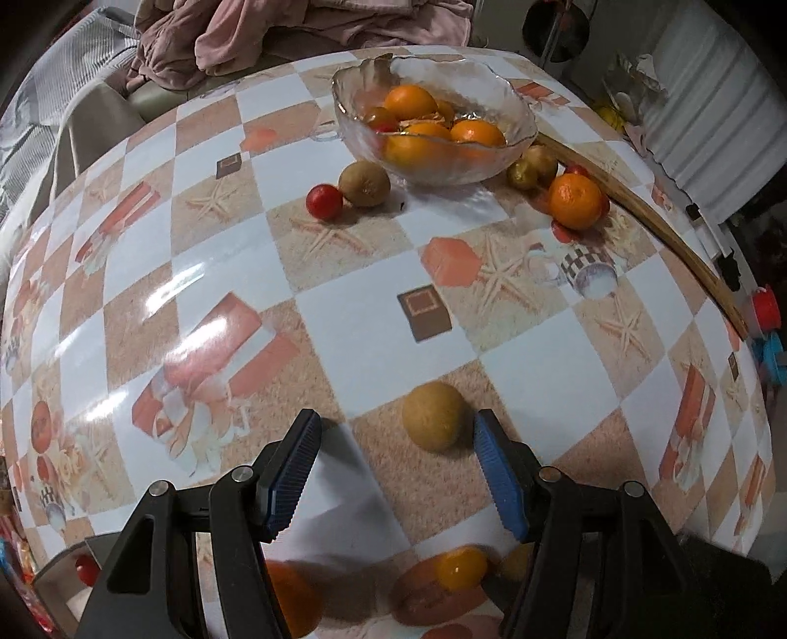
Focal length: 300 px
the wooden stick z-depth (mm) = 175
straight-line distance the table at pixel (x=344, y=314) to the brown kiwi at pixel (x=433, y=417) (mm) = 62
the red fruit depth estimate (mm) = 142
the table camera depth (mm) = 140
